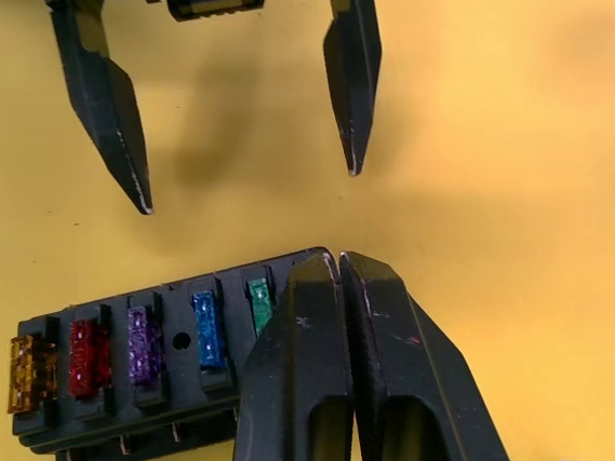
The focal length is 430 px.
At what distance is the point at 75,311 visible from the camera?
12.3cm

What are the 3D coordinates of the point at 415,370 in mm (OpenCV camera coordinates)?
(16, 20, 62)

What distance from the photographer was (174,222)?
15.8 centimetres

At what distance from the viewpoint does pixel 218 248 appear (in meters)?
0.154

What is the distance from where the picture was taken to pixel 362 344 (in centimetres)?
6.9

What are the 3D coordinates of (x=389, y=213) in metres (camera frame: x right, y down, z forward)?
(0.030, -0.006, 0.157)

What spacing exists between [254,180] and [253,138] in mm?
19

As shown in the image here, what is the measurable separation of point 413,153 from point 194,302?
10.0 centimetres

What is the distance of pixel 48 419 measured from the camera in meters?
0.108

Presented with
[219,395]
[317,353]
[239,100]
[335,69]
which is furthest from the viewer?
[239,100]

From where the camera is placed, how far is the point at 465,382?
2.49 inches

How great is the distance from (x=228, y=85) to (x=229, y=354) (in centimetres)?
11.8

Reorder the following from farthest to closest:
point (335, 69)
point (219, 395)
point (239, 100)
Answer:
point (239, 100), point (335, 69), point (219, 395)

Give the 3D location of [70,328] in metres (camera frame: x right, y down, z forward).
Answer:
(-0.066, 0.027, 0.117)

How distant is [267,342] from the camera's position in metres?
0.068

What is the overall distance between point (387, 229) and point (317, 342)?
95 millimetres

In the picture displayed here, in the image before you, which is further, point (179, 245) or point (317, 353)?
point (179, 245)

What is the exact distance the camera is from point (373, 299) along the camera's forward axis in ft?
0.243

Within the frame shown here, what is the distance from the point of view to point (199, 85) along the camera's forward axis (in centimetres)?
18.3

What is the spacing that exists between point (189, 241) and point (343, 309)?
0.317ft

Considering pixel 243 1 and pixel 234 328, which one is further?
pixel 243 1

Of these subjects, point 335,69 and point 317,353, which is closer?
point 317,353

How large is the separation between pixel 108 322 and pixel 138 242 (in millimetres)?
41
